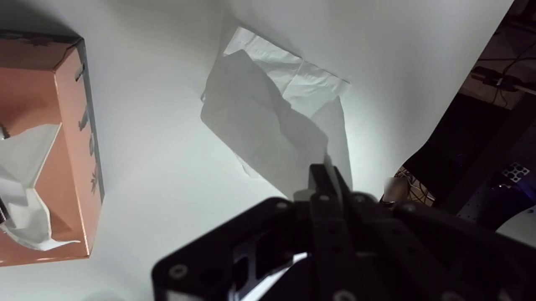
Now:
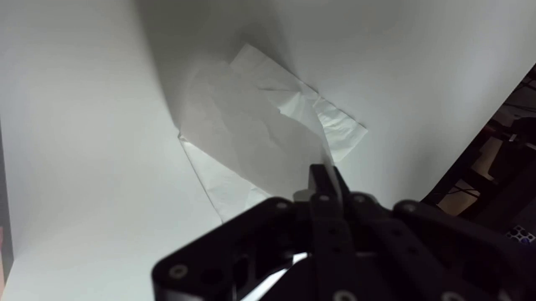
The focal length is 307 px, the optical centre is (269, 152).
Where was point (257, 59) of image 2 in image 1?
[249, 37]
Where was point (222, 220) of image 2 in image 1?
[243, 165]
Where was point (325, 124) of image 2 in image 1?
[312, 83]
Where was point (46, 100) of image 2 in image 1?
[117, 79]
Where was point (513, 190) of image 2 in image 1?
[506, 129]
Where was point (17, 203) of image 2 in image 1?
[106, 152]
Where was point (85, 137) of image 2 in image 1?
[142, 103]
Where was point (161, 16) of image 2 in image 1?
[180, 16]
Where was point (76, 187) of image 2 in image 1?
[140, 139]
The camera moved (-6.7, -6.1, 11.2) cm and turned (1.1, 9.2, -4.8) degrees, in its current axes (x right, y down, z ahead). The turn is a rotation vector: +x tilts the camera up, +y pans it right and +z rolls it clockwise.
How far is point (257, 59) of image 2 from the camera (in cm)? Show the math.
Match in image 1: (249, 37)
Lens distortion: small
Corrected for the turn = (249, 37) rotated by (-1.1, -9.2, 4.8) degrees = (209, 38)
Disparity in x = 209 - 257 = -48 px
Pixels from centre = 209 - 269 = -60 px
Depth = (focal length × move right - pixels from centre × move ahead) / disparity = (307 × (-6.7) - (-60) × 11.2) / (-48) = (-2056.9 - (-672)) / (-48) = -1384.9 / (-48) = 28.9 cm
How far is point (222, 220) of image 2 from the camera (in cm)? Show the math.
Match in image 1: (243, 165)
Lens distortion: small
Corrected for the turn = (243, 165) rotated by (-1.1, -9.2, 4.8) degrees = (191, 167)
Disparity in y = 167 - 220 = -53 px
Pixels from centre = 167 - 152 = 15 px
Depth = (focal length × move down - pixels from centre × move ahead) / disparity = (307 × (-6.1) - 15 × 11.2) / (-53) = (-1872.7 - 168) / (-53) = -2040.7 / (-53) = 38.5 cm
